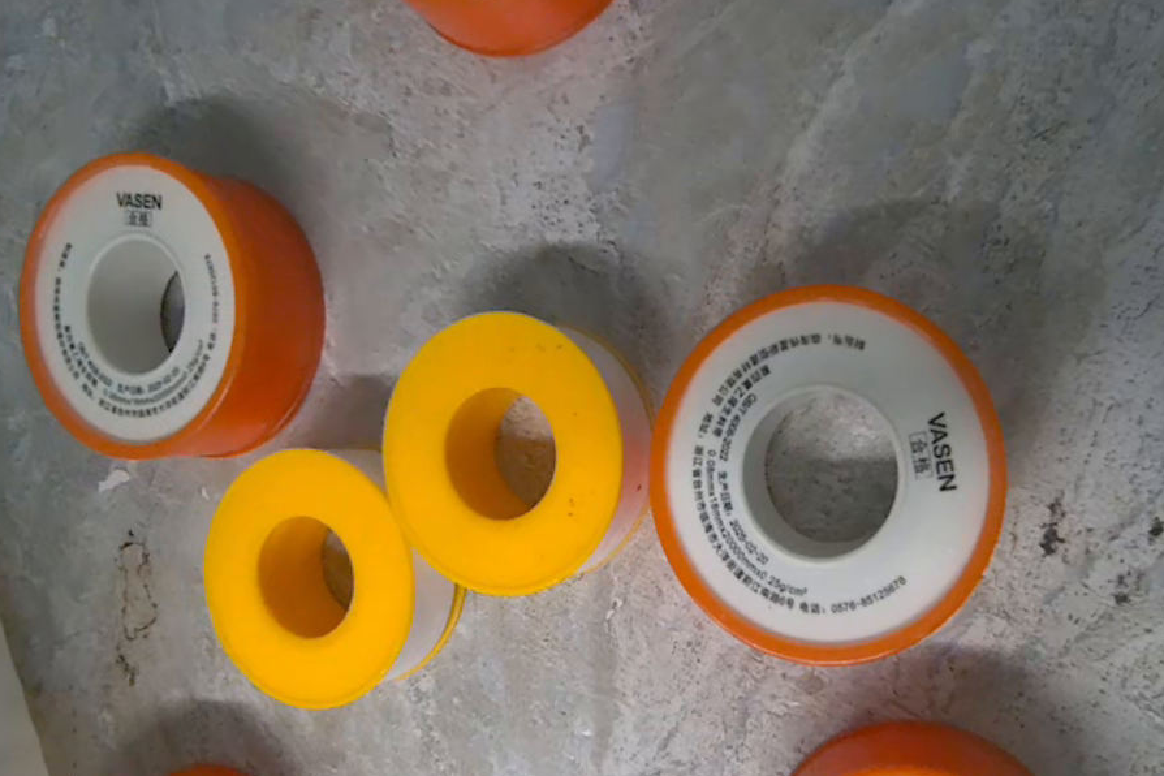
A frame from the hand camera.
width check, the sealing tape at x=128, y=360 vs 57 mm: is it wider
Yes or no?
yes

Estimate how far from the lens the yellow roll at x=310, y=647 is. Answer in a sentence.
It's roughly 205 mm from the lens.

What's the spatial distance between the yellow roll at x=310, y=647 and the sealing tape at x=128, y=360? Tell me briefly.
Approximately 85 mm.

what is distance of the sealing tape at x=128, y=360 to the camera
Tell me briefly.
Around 220 mm.

